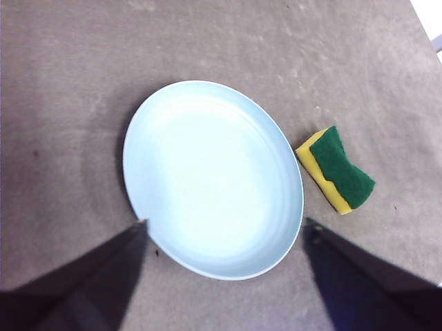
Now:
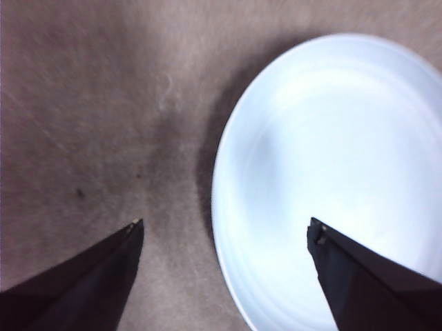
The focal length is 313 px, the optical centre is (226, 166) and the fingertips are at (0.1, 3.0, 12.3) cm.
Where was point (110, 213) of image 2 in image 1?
[55, 167]
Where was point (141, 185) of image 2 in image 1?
[77, 153]
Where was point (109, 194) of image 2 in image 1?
[55, 156]
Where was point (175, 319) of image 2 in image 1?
[96, 239]
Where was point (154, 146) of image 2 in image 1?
[86, 132]
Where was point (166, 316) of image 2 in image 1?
[89, 237]
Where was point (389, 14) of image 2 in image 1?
[238, 79]
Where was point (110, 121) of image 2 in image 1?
[59, 114]
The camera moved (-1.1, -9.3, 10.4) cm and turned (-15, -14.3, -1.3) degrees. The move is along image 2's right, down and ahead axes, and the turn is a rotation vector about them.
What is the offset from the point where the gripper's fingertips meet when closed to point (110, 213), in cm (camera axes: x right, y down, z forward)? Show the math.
Match in image 1: (55, 167)
Lens distortion: small
Corrected for the turn = (55, 167) rotated by (15, 14.3, 1.3) degrees = (143, 84)
Disparity in y = 84 - 213 = -129 px
Pixels from centre = 84 - 166 = -82 px
Depth = (focal length × move down - pixels from centre × move ahead) / disparity = (313 × (-9.3) - (-82) × 10.4) / (-129) = (-2910.9 - (-852.8)) / (-129) = -2058.1 / (-129) = 16.0 cm
Right of the camera = (x - centre x) × depth / focal length = (110 - 226) × 16.0 / 313 = -5.9 cm
Down from the camera = (y - centre y) × depth / focal length = (213 - 166) × 16.0 / 313 = 2.4 cm
Offset = (right, down, depth) - fingertips = (-5.9, 2.4, 16.0) - (0.1, 3.0, 12.3) = (-6.0, -0.6, 3.7) cm
Would closing now pinch that exact spot? no
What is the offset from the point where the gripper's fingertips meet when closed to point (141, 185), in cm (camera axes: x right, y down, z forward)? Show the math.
Match in image 1: (77, 153)
Lens distortion: small
Corrected for the turn = (77, 153) rotated by (15, 14.3, 1.3) degrees = (161, 70)
Disparity in y = 70 - 185 = -115 px
Pixels from centre = 70 - 166 = -96 px
Depth = (focal length × move down - pixels from centre × move ahead) / disparity = (313 × (-9.3) - (-96) × 10.4) / (-115) = (-2910.9 - (-998.4)) / (-115) = -1912.5 / (-115) = 16.6 cm
Right of the camera = (x - centre x) × depth / focal length = (141 - 226) × 16.6 / 313 = -4.5 cm
Down from the camera = (y - centre y) × depth / focal length = (185 - 166) × 16.6 / 313 = 1.0 cm
Offset = (right, down, depth) - fingertips = (-4.5, 1.0, 16.6) - (0.1, 3.0, 12.3) = (-4.6, -2.0, 4.3) cm
Would closing now pinch that exact spot? no
